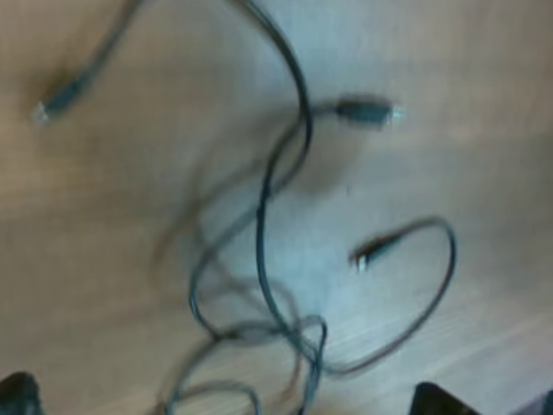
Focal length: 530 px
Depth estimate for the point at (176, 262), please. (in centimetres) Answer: That's 27.5 cm.
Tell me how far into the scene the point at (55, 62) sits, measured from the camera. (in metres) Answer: Depth: 0.199 m.
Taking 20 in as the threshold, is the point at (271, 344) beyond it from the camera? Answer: No
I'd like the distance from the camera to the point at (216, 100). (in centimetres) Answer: The camera is 25.0 cm from the point at (216, 100).
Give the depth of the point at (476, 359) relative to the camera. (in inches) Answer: Roughly 22.0 in.
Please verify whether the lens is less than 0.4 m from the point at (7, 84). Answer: Yes
